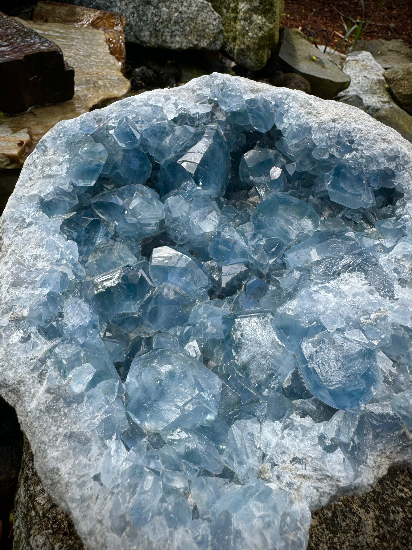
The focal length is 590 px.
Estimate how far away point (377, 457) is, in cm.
28.8
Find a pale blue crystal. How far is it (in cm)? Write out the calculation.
Position in the image: (168, 387)
Endpoints: (127, 396), (218, 379)
Size in pixels = sqrt((218 - 127)**2 + (396 - 379)**2) = 93 px
Real size ~ 4.6 cm
Distance from the camera = focal length * real size / size in pixels = 590 * 4.6 / 93 = 29.2 cm
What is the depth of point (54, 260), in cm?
30.5
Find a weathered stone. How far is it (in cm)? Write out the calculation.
Position in the image: (311, 65)
Endpoints: (282, 39), (340, 91)
Size in pixels = sqrt((340 - 282)**2 + (91 - 39)**2) = 78 px
Real size ~ 9.9 cm
Distance from the camera = focal length * real size / size in pixels = 590 * 9.9 / 78 = 74.9 cm
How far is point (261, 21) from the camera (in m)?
0.665
